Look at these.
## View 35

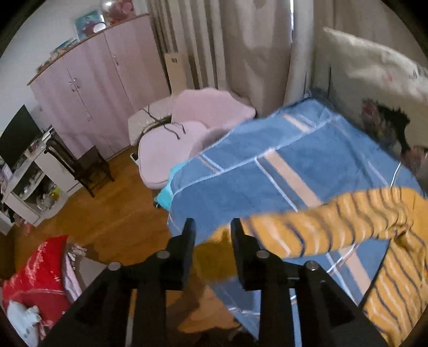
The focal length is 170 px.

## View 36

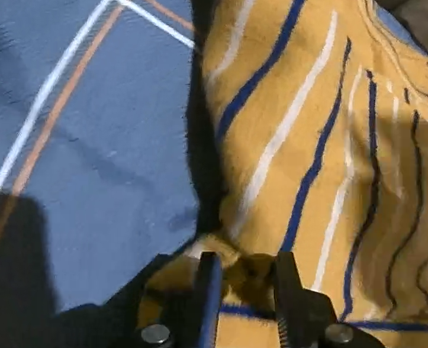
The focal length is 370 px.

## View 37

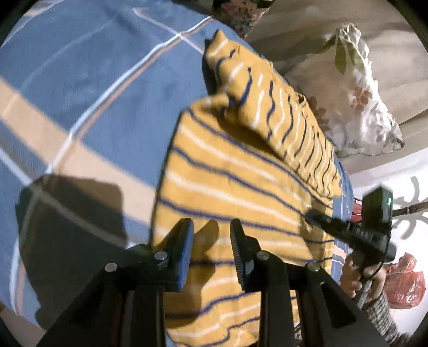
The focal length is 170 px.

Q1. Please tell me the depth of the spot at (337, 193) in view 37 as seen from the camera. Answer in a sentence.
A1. The spot at (337, 193) in view 37 is at a depth of 315 mm.

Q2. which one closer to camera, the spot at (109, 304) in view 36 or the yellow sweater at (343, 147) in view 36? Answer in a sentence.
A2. Comparing the spot at (109, 304) in view 36 with the yellow sweater at (343, 147) in view 36, the nearer to the camera is the spot at (109, 304) in view 36.

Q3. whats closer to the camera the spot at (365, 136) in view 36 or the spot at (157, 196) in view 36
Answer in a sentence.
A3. Comparing the spot at (365, 136) in view 36 and the spot at (157, 196) in view 36, the smaller distance from the camera belongs to the spot at (157, 196) in view 36.

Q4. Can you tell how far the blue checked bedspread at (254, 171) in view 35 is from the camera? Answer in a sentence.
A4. The blue checked bedspread at (254, 171) in view 35 has a depth from the camera of 260 mm.

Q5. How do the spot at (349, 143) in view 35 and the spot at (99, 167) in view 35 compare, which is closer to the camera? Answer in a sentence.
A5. Looking at the spot at (349, 143) in view 35 and the spot at (99, 167) in view 35, the camera sits closer to the spot at (349, 143) in view 35.

